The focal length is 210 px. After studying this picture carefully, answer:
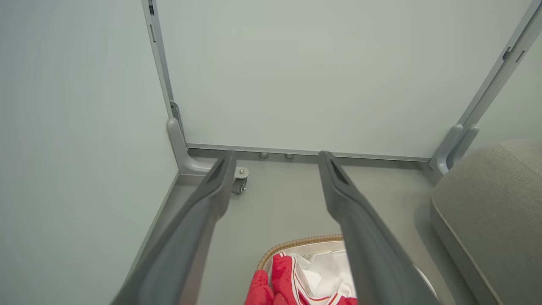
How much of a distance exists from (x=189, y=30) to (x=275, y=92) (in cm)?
27.9

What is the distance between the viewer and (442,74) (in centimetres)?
59.6

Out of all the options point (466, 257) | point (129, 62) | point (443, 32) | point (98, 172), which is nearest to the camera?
point (98, 172)

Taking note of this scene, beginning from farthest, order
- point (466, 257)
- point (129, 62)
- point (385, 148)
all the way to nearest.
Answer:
point (385, 148), point (466, 257), point (129, 62)

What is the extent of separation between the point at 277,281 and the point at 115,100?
16.33 inches

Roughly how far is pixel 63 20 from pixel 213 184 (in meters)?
0.307

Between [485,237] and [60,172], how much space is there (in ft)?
2.459

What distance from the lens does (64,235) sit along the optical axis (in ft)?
0.813

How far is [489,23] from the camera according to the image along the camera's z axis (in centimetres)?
51.1

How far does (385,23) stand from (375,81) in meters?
0.155

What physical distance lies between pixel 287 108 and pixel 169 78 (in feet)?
1.181

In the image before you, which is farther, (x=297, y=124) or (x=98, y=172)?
(x=297, y=124)

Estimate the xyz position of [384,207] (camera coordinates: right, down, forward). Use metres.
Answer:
(0.377, 0.208, 0.677)

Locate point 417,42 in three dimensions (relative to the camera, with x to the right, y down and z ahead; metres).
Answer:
(0.395, -0.279, 0.541)

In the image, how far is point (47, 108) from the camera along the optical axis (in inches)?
8.50

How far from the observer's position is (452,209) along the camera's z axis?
496 millimetres

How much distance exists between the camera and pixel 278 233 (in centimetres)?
57.8

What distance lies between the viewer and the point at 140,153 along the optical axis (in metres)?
0.413

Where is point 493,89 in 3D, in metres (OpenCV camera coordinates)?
(0.718, -0.180, 0.626)

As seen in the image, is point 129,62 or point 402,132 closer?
point 129,62

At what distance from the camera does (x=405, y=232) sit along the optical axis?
2.001 feet

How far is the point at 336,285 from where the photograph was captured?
43.2cm
